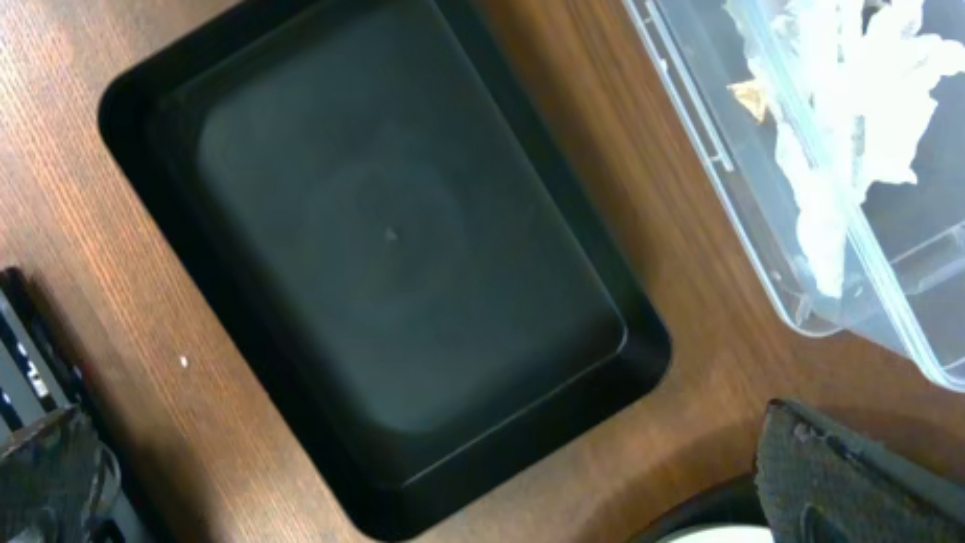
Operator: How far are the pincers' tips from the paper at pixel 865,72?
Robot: Roughly 34.1 cm.
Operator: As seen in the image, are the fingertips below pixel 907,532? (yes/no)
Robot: No.
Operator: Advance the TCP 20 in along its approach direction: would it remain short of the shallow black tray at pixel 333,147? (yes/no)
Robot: No
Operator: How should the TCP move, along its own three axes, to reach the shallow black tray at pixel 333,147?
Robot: It's 5.5 cm left, 6.2 cm down and 27.0 cm forward.
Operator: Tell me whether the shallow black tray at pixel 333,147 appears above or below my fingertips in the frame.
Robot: In the frame, the shallow black tray at pixel 333,147 is above the fingertips.
